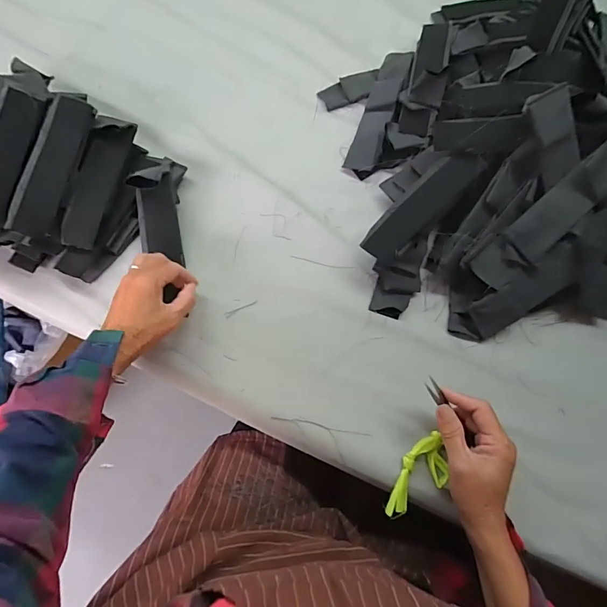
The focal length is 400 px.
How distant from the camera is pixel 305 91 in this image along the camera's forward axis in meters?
0.611

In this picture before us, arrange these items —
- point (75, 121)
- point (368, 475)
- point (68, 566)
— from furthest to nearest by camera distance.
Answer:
point (68, 566)
point (75, 121)
point (368, 475)

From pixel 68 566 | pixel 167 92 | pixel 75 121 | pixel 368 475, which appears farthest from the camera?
pixel 68 566

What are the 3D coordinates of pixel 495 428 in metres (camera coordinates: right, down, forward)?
(0.182, 0.118, 0.374)

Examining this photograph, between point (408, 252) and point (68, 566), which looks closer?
point (408, 252)

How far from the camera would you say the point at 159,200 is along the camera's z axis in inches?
19.65

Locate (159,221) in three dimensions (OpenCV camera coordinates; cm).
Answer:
(-18.2, -10.3, 49.9)

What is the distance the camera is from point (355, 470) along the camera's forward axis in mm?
432

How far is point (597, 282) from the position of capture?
0.447 m

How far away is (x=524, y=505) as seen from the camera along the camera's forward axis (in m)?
0.420

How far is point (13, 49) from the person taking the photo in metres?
0.646

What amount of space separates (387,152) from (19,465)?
52.0 cm

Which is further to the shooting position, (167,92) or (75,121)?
(167,92)

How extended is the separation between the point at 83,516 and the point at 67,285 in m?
0.903

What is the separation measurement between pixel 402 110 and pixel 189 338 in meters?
0.417

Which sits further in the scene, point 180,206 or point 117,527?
point 117,527

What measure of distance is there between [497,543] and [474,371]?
6.66 inches

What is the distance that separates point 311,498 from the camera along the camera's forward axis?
1.602 feet

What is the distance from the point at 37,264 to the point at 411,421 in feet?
1.605

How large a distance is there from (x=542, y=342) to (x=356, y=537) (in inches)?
12.39

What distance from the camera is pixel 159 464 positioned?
3.941ft

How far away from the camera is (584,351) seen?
0.458m

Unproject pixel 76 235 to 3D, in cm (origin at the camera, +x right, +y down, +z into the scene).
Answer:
(-27.7, -8.3, 48.2)
